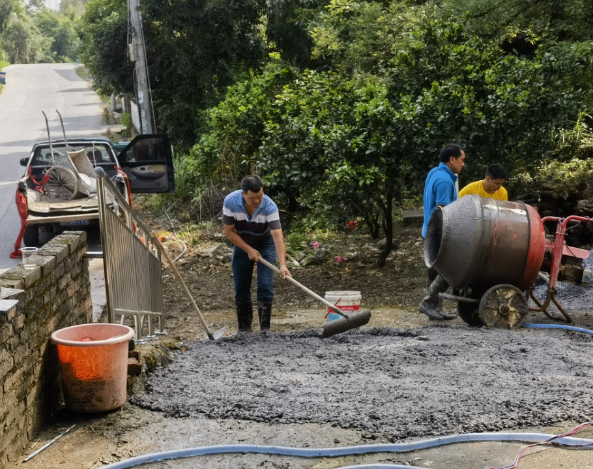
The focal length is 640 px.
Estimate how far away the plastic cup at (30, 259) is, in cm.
398.8
